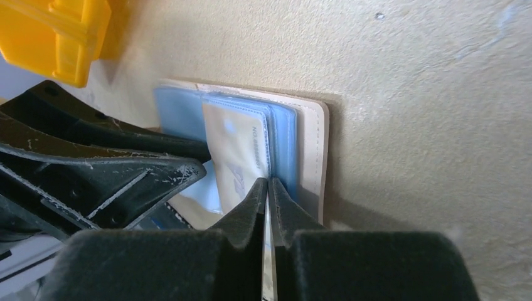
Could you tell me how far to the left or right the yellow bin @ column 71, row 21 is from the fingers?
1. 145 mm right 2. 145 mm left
2
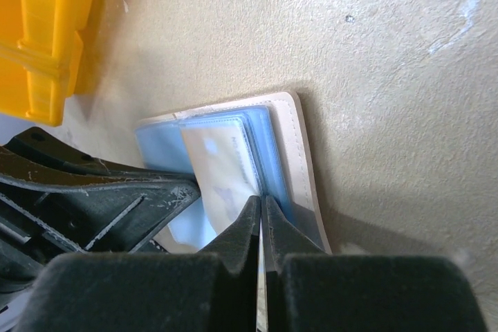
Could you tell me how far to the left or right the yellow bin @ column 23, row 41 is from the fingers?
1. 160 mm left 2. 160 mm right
1
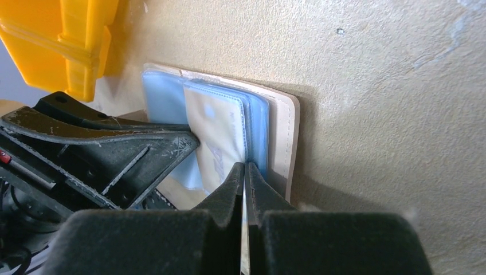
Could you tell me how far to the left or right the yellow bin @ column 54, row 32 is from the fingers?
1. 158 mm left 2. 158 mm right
1
